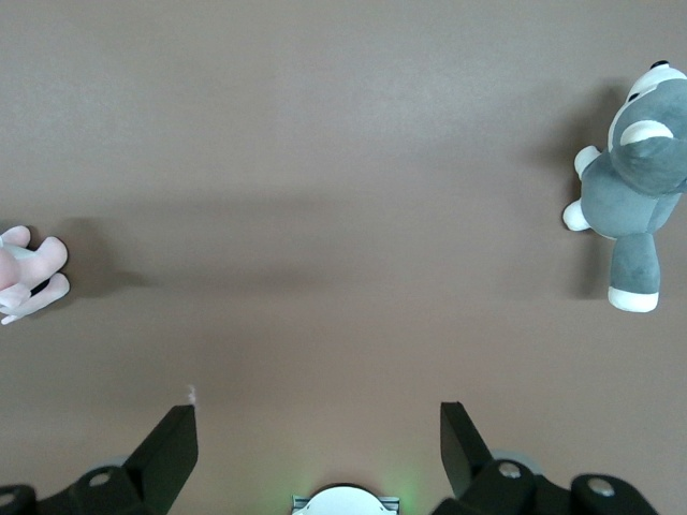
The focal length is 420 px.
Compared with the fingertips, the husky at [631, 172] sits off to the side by 0.314 metres to the right.
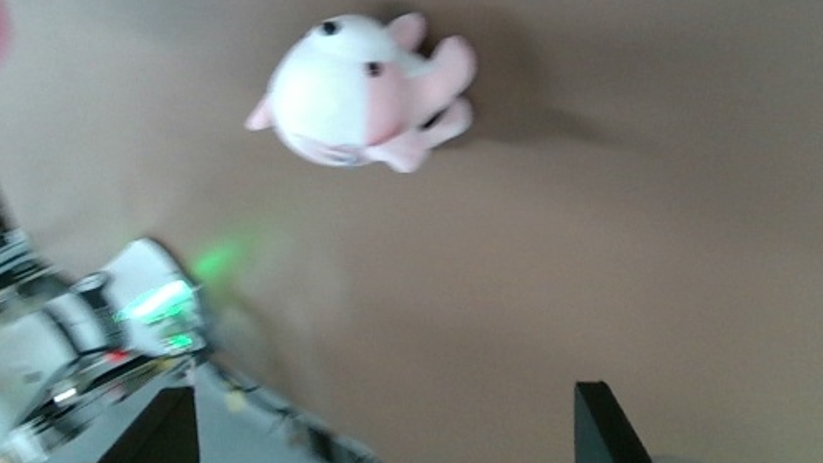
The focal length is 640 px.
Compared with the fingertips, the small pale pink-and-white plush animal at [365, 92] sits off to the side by 0.031 metres to the left.
